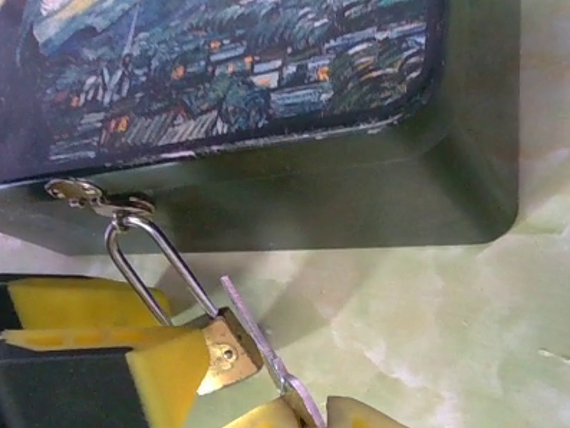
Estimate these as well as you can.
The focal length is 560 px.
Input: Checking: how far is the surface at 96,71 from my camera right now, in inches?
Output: around 7.3 in
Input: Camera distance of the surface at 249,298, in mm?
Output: around 227 mm
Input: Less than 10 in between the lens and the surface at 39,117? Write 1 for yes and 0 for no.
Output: 1
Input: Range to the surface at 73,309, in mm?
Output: around 224 mm
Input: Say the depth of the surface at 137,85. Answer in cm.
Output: around 16.9 cm
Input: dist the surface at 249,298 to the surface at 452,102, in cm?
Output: around 13.2 cm
